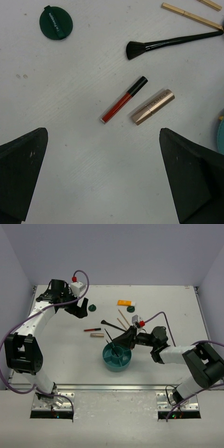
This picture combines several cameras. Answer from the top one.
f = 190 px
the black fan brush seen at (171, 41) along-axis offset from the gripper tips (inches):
8.3
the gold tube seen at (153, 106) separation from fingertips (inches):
7.2
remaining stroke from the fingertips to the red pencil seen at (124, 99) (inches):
5.2
